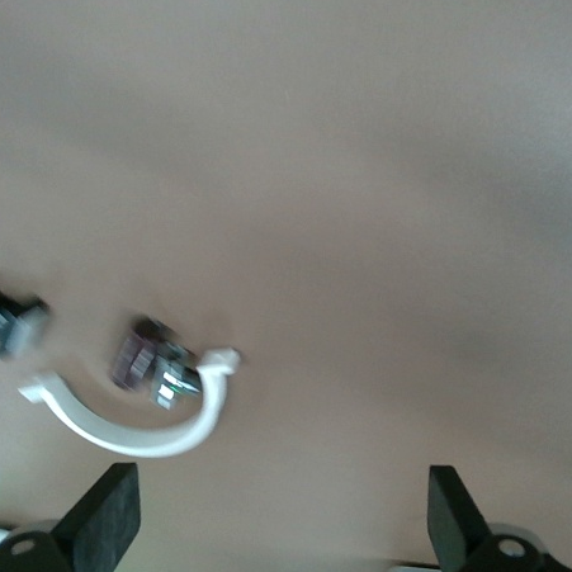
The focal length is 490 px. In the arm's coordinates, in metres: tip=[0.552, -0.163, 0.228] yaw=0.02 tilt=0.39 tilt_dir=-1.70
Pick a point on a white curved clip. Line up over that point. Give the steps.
White curved clip: pixel (218, 363)
Spot straight below the gripper: (318, 247)
Offset right in the picture ~ -0.084 m
Offset up in the picture ~ -0.097 m
Picture right, in the arm's axes = (cos(yaw), sin(yaw)) = (cos(0.02), sin(0.02)) = (1.000, 0.020)
Picture up, in the arm's axes = (-sin(yaw), cos(yaw)) = (-0.020, 1.000)
Move = offset right * picture right + offset up * picture up = -0.084 * (1.000, 0.020) + (-0.097) * (-0.020, 1.000) = (-0.082, -0.099) m
Target = tip + move = (0.552, -0.163) + (-0.082, -0.099) = (0.470, -0.262) m
Distance to move = sqrt((-0.082)**2 + (-0.099)**2) = 0.129 m
Lined up to begin with (within 0.02 m)? 0.129 >= 0.02, so no
